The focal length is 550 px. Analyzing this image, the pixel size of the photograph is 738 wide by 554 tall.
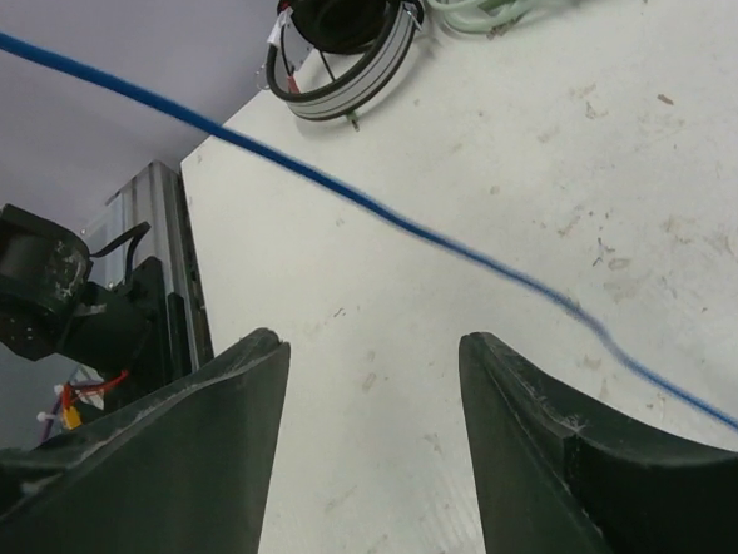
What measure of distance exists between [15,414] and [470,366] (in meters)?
0.57

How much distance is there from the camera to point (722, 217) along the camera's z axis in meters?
0.26

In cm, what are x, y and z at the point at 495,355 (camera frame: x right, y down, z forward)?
(2.8, 1.7, 11.9)

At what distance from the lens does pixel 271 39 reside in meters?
0.51

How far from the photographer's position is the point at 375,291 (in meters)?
0.36

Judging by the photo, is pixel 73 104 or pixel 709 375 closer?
pixel 709 375

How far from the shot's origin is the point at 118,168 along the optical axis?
2.216ft

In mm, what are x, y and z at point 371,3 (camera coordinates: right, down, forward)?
(3, -247, 489)

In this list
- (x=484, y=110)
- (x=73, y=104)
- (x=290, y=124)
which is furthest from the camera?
(x=73, y=104)

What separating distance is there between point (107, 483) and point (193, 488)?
1.06 inches

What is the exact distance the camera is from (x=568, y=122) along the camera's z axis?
0.34 metres

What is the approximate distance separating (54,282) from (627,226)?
37.4cm

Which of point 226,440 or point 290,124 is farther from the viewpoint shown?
point 290,124

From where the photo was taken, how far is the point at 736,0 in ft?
1.04

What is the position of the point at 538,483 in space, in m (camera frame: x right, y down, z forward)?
(0.025, 0.030, 0.079)

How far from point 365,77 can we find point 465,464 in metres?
0.32

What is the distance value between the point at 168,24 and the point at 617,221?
1.710ft

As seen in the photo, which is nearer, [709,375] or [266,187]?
[709,375]

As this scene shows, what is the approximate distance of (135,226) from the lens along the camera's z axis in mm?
582

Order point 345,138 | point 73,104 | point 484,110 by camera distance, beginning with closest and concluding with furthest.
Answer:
point 484,110, point 345,138, point 73,104

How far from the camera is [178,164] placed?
2.276 feet

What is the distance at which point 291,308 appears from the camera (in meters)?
0.40

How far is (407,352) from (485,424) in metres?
0.20
